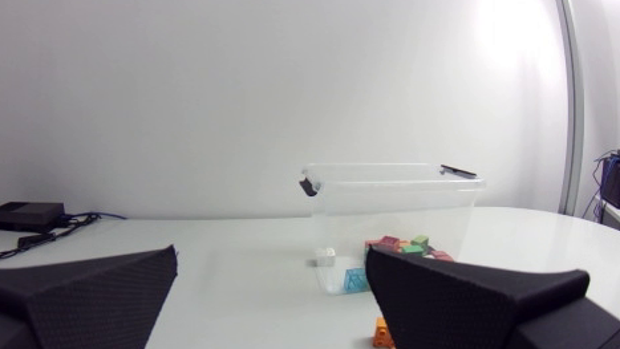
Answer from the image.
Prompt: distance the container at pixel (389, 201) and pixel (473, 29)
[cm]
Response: About 84.4 cm, straight-line.

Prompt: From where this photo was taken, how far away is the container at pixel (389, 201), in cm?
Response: It's about 40.4 cm away.

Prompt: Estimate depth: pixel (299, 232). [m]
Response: Approximately 0.696 m.

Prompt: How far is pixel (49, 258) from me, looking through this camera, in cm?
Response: About 42.4 cm from the camera.

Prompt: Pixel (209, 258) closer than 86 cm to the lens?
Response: yes

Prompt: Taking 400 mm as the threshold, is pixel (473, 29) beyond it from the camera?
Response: yes

